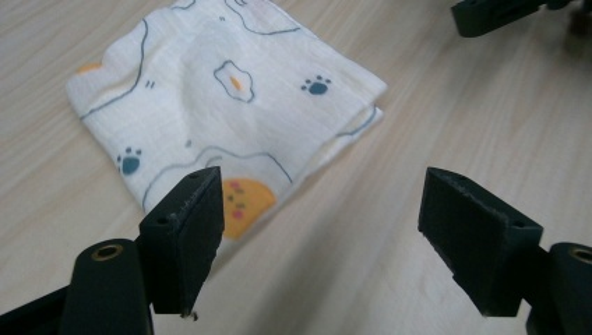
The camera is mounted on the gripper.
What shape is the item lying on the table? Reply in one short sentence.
It is roughly rectangular.
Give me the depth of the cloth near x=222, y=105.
It's about 17.7 cm away.
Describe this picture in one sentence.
A folded white cloth with paw prints and orange and blue-grey designs lies on a light wood-grain surface, with black gripper fingers in the foreground.
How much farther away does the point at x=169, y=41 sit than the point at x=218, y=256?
4.2 cm.
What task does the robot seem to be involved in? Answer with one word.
Folding
